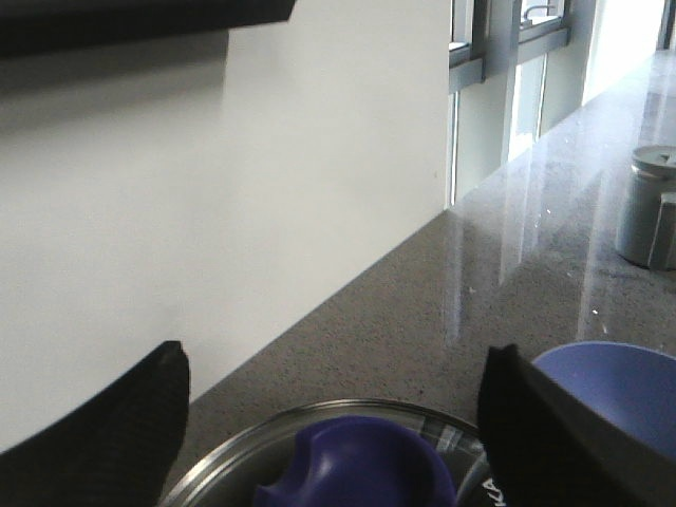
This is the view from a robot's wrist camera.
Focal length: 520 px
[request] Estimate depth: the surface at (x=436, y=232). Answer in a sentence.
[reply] The camera sees the surface at (x=436, y=232) at a depth of 73 cm.
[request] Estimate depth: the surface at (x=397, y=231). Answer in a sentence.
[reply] The camera sees the surface at (x=397, y=231) at a depth of 68 cm.
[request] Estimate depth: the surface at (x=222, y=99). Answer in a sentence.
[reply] The camera sees the surface at (x=222, y=99) at a depth of 40 cm.
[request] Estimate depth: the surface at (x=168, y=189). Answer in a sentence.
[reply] The camera sees the surface at (x=168, y=189) at a depth of 38 cm.
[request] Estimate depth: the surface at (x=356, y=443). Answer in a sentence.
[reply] The camera sees the surface at (x=356, y=443) at a depth of 17 cm.
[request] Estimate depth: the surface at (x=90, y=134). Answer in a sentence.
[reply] The camera sees the surface at (x=90, y=134) at a depth of 33 cm.
